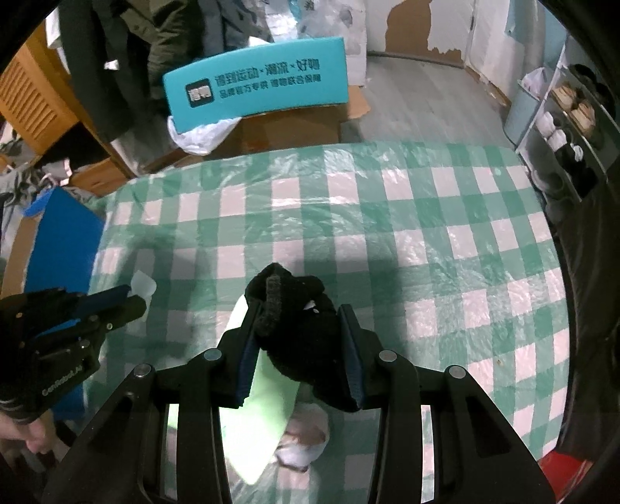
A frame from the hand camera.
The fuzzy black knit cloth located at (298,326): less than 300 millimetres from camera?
Yes.
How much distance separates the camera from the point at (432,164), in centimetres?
22.7 centimetres.
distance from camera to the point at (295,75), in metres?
0.338 metres.
